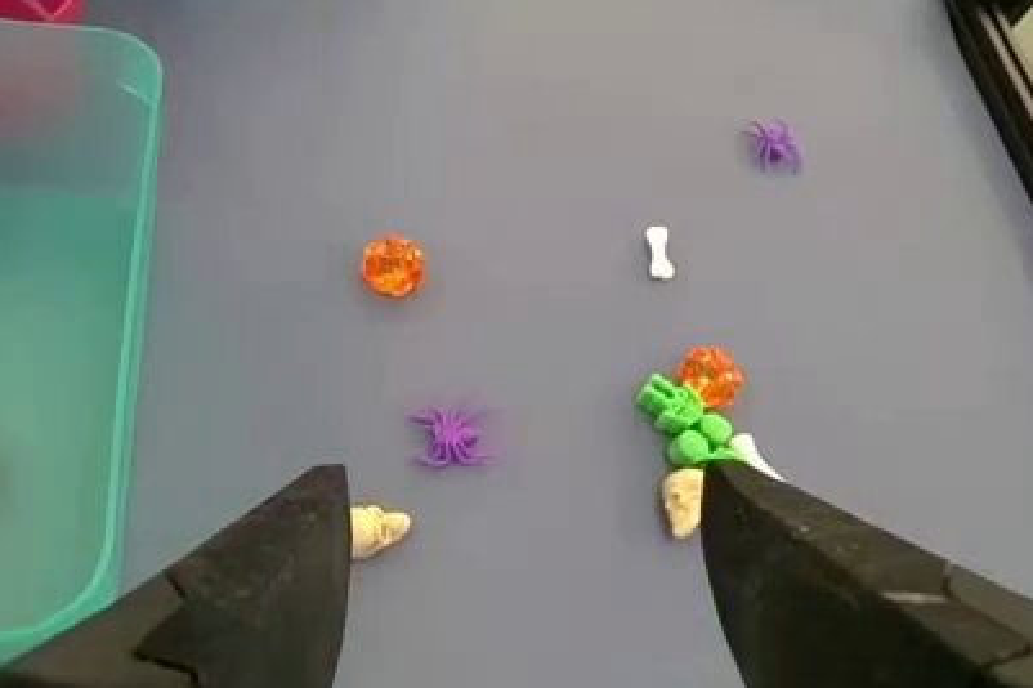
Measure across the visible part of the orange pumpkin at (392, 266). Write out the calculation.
Actual span ≈ 2.4 cm
Opposite edges: (361, 266), (426, 266)
Span in the image = 426 - 361 = 65 px
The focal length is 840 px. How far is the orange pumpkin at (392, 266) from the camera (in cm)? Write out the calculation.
Distance from the camera = focal length * actual span / span in the image = 840 * 2.4 / 65 = 31.0 cm
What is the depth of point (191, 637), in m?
0.063
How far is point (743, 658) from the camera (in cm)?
9.4
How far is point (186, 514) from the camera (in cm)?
25.3
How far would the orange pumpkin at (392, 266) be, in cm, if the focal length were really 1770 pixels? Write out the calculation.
Distance from the camera = focal length * actual span / span in the image = 1770 * 2.4 / 65 = 65.4 cm
